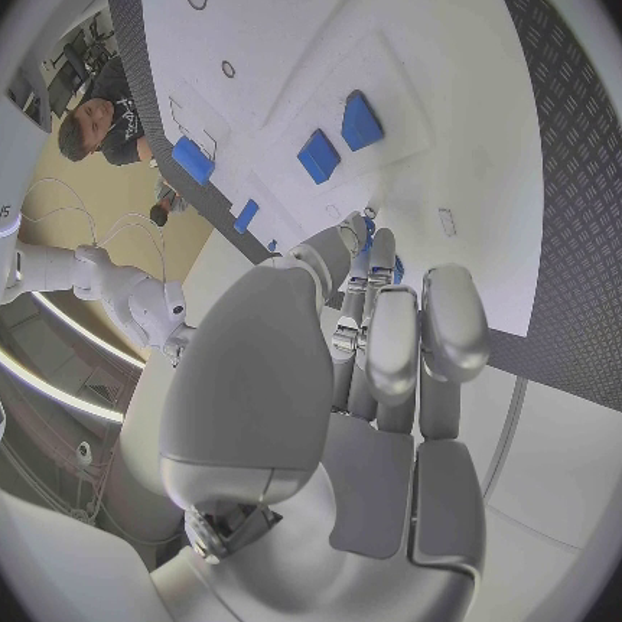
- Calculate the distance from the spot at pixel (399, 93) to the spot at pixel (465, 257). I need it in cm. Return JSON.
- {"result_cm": 10.4}
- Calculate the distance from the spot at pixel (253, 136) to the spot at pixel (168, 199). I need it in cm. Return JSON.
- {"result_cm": 214.8}
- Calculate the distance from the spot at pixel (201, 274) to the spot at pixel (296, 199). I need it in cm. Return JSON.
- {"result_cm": 165.7}
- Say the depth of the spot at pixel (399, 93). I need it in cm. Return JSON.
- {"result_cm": 6.2}
